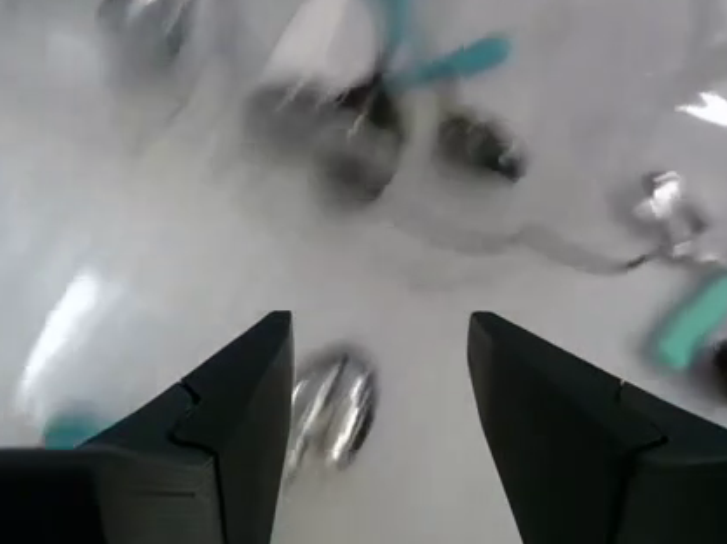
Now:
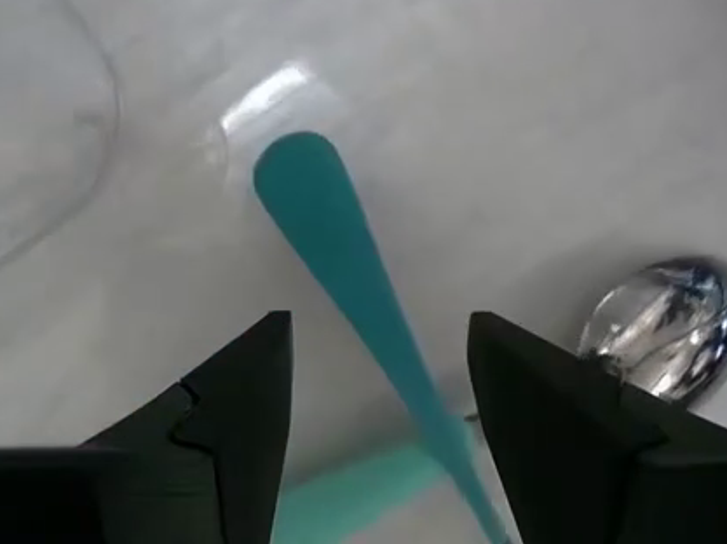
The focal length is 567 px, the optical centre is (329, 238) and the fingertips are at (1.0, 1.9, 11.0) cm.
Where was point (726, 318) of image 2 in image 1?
[363, 399]
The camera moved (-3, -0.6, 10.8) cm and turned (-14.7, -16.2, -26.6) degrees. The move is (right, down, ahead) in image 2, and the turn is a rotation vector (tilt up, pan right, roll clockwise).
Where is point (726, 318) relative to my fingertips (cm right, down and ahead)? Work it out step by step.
Match in image 1: (363, 399)
Lens distortion: small
With the camera's turn undone = (363, 399) rotated by (14.7, 16.2, 26.6) degrees = (477, 292)
Parallax in x = 477 − 726 = -249 px
Pixels from centre = 477 − 329 = 148 px
Depth = (focal length × move right − pixels from centre × move ahead) ÷ parallax = (567 × (-3) − 148 × 10.8) ÷ (-249) = (-1701 − 1598.4) ÷ (-249) = -3299.4 ÷ (-249) = 13.3 cm
Right of the camera = (x − centre x) × depth ÷ focal length = (726 − 329) × 13.3 ÷ 567 = 9.3 cm
Down from the camera = (y − centre y) × depth ÷ focal length = (318 − 238) × 13.3 ÷ 567 = 1.9 cm
Offset = (right, down, depth) − fingertips = (9.3, 1.9, 13.3) − (1.0, 1.9, 11.0) = (8.3, 0.0, 2.3) cm
Between the fingers? no
